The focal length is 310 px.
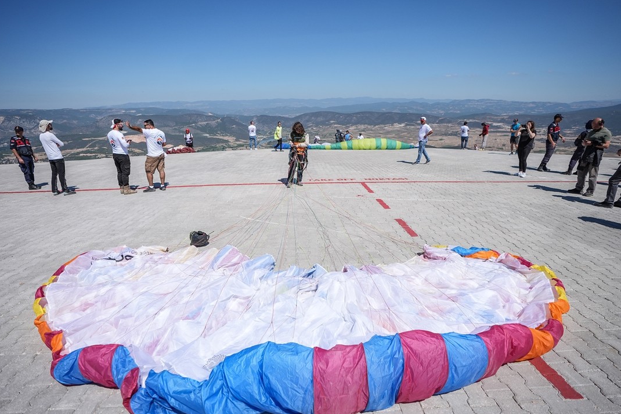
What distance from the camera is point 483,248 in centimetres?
523

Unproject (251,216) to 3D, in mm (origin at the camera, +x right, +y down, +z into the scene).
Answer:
(-1386, 233, 7274)

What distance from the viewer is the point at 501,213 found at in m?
7.58

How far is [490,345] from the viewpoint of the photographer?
2668mm

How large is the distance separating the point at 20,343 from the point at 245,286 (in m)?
2.45

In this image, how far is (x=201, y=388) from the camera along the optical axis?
243cm

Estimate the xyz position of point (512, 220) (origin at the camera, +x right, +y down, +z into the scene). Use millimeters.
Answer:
(4638, 308, 7104)

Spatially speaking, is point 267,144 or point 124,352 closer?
point 124,352

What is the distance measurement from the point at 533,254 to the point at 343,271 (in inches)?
145

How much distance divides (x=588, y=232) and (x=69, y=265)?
916cm

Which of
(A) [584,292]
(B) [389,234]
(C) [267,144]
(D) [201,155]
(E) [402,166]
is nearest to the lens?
(A) [584,292]

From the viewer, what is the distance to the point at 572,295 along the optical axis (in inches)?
164

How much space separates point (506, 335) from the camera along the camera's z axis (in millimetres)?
2802

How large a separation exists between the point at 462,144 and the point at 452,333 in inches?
792

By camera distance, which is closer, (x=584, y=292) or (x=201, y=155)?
(x=584, y=292)

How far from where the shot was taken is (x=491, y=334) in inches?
109

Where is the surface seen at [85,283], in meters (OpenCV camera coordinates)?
(-2.74, 0.93, 3.78)

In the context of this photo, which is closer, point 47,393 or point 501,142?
point 47,393

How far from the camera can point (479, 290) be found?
11.6ft

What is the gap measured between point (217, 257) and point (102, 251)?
1.78 m

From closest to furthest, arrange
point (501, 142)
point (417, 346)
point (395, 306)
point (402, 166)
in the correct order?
point (417, 346), point (395, 306), point (402, 166), point (501, 142)

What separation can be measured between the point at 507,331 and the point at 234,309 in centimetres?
266

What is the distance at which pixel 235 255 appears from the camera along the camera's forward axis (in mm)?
4275
